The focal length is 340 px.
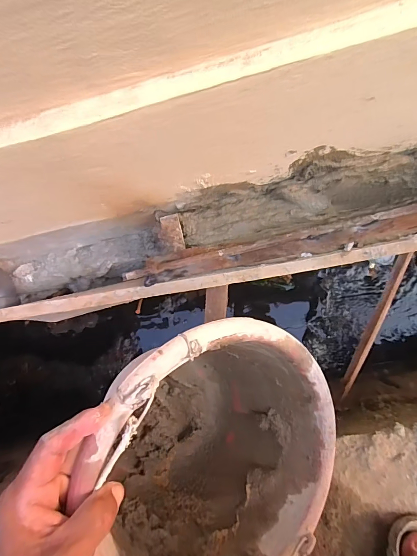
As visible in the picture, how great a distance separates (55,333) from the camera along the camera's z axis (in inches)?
33.64

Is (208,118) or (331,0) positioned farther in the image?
(208,118)

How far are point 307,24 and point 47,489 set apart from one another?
0.348 m

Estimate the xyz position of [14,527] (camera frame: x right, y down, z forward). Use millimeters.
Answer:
(-116, 150, 203)

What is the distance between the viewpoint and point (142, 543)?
0.304 meters

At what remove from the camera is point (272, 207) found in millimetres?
424

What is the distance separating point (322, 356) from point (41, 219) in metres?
0.660

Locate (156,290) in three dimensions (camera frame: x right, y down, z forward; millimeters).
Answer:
(-67, 16, 436)

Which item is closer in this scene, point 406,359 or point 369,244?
point 369,244

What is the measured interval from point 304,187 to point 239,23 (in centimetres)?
23.1

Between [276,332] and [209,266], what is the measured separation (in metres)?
0.138

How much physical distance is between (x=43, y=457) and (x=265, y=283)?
0.655 metres

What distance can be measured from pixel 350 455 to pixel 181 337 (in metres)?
0.334

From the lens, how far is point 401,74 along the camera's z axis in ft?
0.864

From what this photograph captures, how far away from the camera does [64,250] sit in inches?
20.97

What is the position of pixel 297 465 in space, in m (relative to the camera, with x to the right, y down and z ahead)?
(0.095, 0.199, 0.358)

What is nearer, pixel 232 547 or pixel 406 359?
pixel 232 547

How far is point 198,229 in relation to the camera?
0.436 m

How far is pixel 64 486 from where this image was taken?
0.228m

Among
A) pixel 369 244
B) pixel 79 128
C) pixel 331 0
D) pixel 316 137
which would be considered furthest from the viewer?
pixel 369 244

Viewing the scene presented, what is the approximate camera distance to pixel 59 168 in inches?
11.81

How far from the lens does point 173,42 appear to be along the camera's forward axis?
21.3 cm

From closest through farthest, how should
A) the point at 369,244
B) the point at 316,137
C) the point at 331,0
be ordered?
1. the point at 331,0
2. the point at 316,137
3. the point at 369,244
